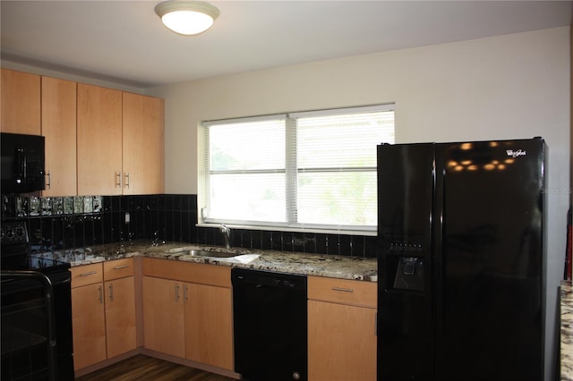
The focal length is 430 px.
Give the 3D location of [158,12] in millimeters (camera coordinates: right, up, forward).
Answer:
(-690, 962, 2336)

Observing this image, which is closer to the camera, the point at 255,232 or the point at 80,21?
the point at 80,21

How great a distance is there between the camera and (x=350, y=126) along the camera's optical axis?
3404 mm

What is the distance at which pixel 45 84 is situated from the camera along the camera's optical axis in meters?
3.32

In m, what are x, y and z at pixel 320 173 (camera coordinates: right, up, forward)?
(0.28, 0.14, 3.55)

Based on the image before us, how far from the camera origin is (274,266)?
3.04 metres

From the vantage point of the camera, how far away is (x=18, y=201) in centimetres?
349

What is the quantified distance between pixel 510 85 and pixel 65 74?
3.57 metres

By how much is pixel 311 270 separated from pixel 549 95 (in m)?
1.88

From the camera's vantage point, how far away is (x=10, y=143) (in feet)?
9.94

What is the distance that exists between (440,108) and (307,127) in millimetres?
1074

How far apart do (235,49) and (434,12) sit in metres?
1.39

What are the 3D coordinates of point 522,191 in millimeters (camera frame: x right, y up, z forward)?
(1240, -7, 2270)

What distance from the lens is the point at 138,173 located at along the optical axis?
13.4 feet

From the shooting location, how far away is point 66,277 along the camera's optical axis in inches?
120

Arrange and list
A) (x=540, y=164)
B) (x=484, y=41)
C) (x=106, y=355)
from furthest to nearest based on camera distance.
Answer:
(x=106, y=355), (x=484, y=41), (x=540, y=164)

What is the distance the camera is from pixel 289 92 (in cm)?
360

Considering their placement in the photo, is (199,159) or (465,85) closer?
(465,85)

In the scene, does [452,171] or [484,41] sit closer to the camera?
[452,171]

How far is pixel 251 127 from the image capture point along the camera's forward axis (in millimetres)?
3887

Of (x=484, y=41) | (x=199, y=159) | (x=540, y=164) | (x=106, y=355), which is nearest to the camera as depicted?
(x=540, y=164)

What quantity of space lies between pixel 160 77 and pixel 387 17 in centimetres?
228

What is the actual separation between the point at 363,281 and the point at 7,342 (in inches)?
88.2
